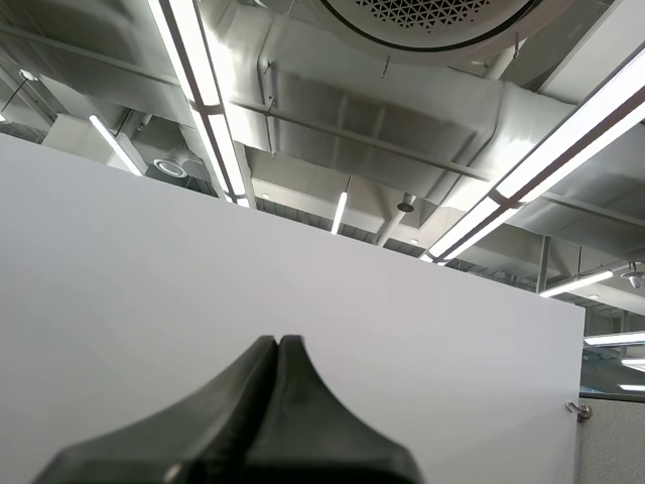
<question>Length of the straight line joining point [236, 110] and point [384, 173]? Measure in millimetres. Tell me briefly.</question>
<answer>The distance separating point [236, 110] and point [384, 173] is roughly 991 millimetres.</answer>
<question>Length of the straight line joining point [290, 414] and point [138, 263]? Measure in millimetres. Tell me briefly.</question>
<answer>The distance separating point [290, 414] and point [138, 263] is roughly 648 millimetres.</answer>
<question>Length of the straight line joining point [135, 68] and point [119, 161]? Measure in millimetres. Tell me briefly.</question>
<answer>The distance separating point [135, 68] and point [119, 161] is roughly 825 millimetres.</answer>
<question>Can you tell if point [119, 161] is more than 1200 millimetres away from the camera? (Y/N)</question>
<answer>Y</answer>
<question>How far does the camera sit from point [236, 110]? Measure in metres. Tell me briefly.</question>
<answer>Relative to the camera, point [236, 110] sits at a depth of 2.363 metres.</answer>
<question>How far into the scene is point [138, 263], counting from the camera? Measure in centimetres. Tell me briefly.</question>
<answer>Point [138, 263] has a depth from the camera of 64.0 centimetres.</answer>
